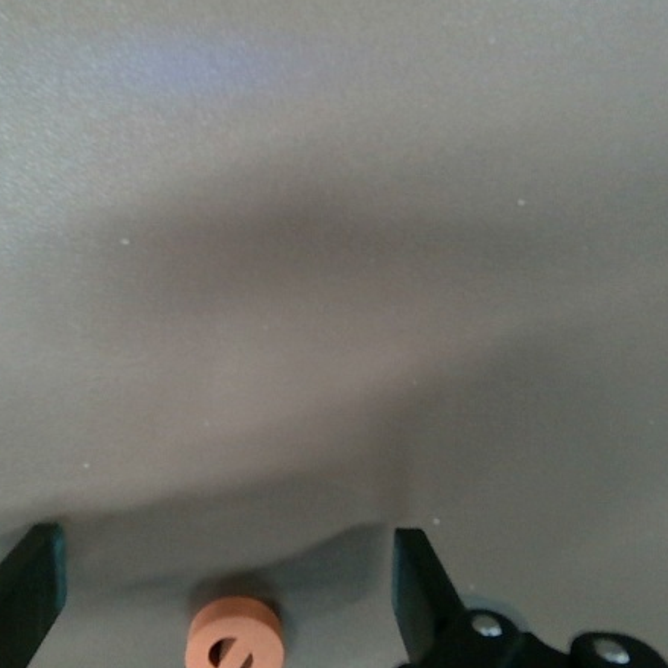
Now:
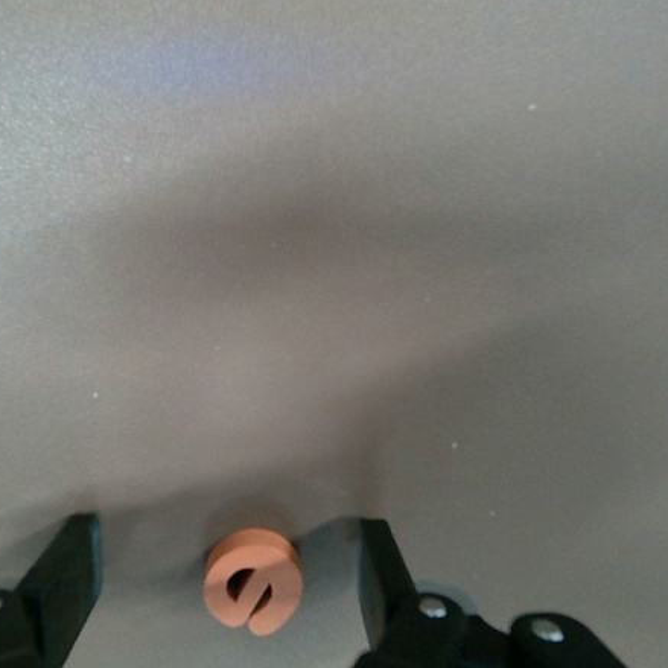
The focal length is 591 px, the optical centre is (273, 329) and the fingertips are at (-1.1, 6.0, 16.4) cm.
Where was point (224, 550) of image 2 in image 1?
[207, 619]
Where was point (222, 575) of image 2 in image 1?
[204, 644]
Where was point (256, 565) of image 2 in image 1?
[238, 634]
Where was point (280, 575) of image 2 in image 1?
[261, 644]
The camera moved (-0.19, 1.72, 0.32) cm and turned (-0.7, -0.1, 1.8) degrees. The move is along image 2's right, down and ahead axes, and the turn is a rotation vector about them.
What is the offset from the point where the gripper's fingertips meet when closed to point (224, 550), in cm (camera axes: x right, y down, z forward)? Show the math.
Same point in image 1: (207, 619)
Lens distortion: small
Without the rotation = (207, 619) rotated by (0.7, 0.1, -1.8) degrees = (217, 612)
Shift in y = 612 - 550 = 62 px
Pixels from centre = 612 - 329 = 283 px
Depth = (focal length * move down - pixels from centre * move ahead) / shift = (591 * 1.72 - 283 * 0.32) / 62 = (1016.52 - 90.56) / 62 = 925.96 / 62 = 14.9 cm
Right of the camera = (x - centre x) * depth / focal length = (224 - 273) * 14.9 / 591 = -1.2 cm
Down from the camera = (y - centre y) * depth / focal length = (550 - 329) * 14.9 / 591 = 5.6 cm
Offset = (right, down, depth) - fingertips = (-1.2, 5.6, 14.9) - (-1.1, 6.0, 16.4) = (-0.1, -0.4, -1.5) cm
Between the fingers? yes
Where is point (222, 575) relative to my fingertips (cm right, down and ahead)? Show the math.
Same point in image 1: (204, 644)
Lens distortion: small
Without the rotation = (204, 644) rotated by (0.7, 0.1, -1.8) degrees = (215, 637)
Shift in y = 637 - 575 = 62 px
Pixels from centre = 637 - 329 = 308 px
Depth = (focal length * move down - pixels from centre * move ahead) / shift = (591 * 1.72 - 308 * 0.32) / 62 = (1016.52 - 98.56) / 62 = 917.96 / 62 = 14.8 cm
Right of the camera = (x - centre x) * depth / focal length = (222 - 273) * 14.8 / 591 = -1.3 cm
Down from the camera = (y - centre y) * depth / focal length = (575 - 329) * 14.8 / 591 = 6.2 cm
Offset = (right, down, depth) - fingertips = (-1.3, 6.2, 14.8) - (-1.1, 6.0, 16.4) = (-0.2, 0.2, -1.6) cm
Between the fingers? yes
